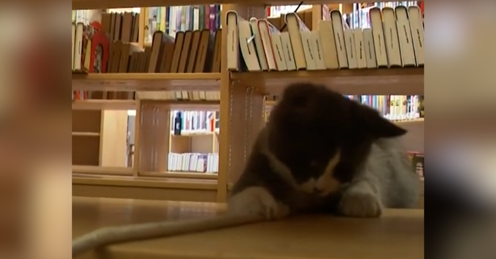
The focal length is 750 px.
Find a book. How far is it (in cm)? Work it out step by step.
Pixel: (405, 36)
Opposite edges: (400, 5), (409, 65)
Apparent size = √((409 − 400)² + (65 − 5)²) = 61 px
Physical size ≈ 21.0 cm
Depth = focal length × physical size / apparent size = 750 × 21.0 / 61 = 258.2 cm
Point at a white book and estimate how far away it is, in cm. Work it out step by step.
Pixel: (378, 37)
Opposite edges: (374, 7), (382, 67)
Apparent size = √((382 − 374)² + (67 − 7)²) = 61 px
Physical size ≈ 21.0 cm
Depth = focal length × physical size / apparent size = 750 × 21.0 / 61 = 258.2 cm
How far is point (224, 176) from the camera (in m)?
2.748
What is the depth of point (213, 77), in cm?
285.3
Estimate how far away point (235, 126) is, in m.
2.803
